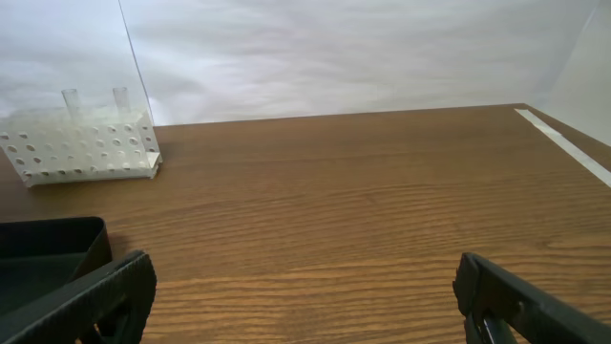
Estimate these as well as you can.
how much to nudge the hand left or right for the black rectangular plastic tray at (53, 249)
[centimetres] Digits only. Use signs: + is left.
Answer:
+27.5
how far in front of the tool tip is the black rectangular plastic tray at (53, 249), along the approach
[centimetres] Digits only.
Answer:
14.2
